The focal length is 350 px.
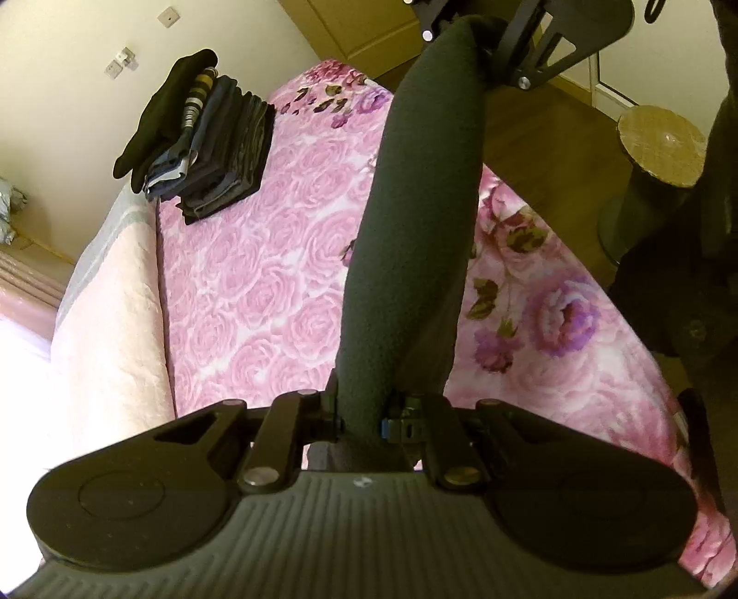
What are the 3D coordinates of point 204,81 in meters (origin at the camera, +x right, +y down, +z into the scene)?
(-0.400, -0.540, 0.669)

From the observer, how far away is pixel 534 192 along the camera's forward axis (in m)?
1.090

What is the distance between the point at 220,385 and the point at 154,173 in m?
0.502

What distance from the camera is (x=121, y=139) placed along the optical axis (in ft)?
4.788

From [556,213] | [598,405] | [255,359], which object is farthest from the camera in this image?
[556,213]

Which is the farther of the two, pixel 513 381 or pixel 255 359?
pixel 255 359

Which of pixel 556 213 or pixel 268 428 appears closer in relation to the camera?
pixel 268 428

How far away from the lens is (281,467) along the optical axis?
0.214 ft

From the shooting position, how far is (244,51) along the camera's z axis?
146.0 cm

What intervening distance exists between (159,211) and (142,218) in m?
0.148

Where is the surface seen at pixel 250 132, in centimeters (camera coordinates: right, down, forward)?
(-29.9, -43.2, 78.8)

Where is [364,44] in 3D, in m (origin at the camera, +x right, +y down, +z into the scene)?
(-0.020, -1.443, 1.590)

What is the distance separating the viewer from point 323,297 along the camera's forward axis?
55.3 centimetres

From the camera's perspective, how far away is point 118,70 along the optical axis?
3.863 feet

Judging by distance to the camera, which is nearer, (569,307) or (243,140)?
(569,307)

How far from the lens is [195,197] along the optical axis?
778 millimetres

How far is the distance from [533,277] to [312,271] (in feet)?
1.152

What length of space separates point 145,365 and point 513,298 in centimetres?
70.2

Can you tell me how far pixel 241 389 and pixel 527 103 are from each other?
1.537 m

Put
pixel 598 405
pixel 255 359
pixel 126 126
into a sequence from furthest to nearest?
pixel 126 126 → pixel 255 359 → pixel 598 405

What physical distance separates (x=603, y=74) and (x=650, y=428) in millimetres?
1355

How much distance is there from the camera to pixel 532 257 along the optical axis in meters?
0.426

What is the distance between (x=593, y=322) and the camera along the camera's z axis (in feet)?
1.178
